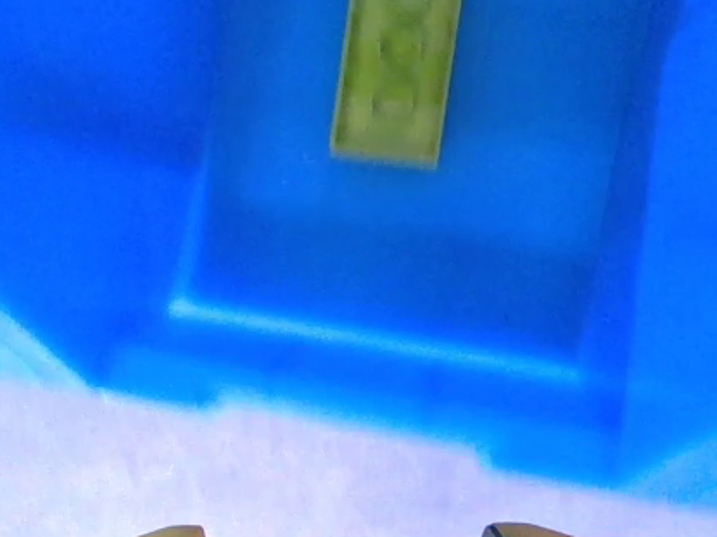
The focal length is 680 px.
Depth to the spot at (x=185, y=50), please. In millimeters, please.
about 197 millimeters
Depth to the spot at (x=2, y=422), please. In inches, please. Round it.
about 9 inches
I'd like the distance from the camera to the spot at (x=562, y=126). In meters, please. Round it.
about 0.21 meters
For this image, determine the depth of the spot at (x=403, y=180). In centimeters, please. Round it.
about 21 centimeters
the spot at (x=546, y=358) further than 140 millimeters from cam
yes
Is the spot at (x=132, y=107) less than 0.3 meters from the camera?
yes
